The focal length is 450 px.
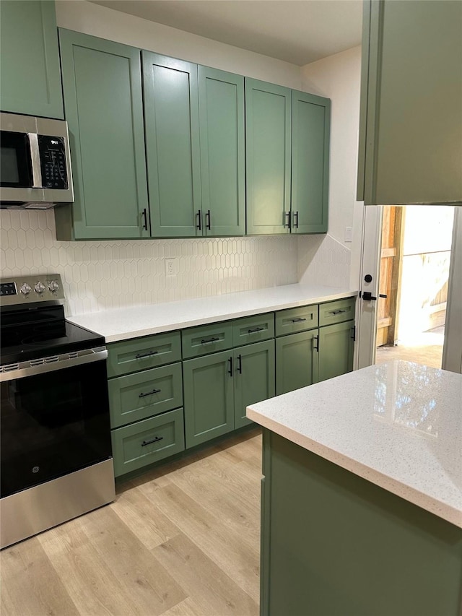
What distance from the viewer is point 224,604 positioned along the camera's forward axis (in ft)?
5.79

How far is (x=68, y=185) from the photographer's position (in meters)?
2.22

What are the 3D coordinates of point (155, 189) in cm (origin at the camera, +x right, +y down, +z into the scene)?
(-45, -70, 263)

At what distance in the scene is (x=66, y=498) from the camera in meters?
2.22

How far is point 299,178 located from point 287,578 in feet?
9.09

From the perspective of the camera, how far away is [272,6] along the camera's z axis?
102 inches

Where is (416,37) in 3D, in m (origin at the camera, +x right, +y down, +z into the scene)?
(0.39, -0.56, 0.93)

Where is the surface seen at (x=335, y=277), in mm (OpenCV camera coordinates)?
(853, -248, 3648)

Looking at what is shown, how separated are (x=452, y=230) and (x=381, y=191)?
6.85ft

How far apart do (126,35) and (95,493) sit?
8.64 ft

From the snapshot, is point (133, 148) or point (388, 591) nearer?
point (388, 591)

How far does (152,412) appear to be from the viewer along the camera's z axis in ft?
8.27

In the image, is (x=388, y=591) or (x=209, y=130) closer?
(x=388, y=591)

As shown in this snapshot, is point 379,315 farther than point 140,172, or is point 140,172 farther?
point 379,315

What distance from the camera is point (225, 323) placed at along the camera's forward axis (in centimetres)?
275

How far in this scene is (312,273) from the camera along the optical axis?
3.84 m

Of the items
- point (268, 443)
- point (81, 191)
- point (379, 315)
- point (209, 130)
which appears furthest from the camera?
point (379, 315)

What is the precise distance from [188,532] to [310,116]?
2931 mm

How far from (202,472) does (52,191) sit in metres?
1.78

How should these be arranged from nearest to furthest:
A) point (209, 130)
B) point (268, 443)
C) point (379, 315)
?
point (268, 443) → point (209, 130) → point (379, 315)

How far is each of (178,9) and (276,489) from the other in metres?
2.65

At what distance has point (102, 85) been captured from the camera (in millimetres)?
2361

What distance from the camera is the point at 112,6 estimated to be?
8.46 ft
